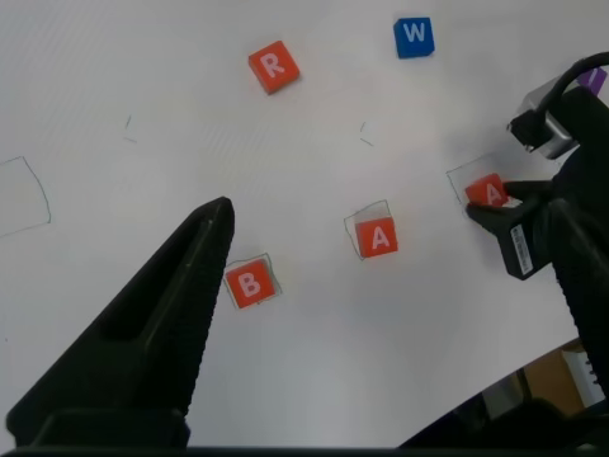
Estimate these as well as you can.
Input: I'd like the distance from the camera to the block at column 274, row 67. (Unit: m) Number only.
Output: 0.320
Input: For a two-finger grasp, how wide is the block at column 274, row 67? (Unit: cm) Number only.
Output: 3.2
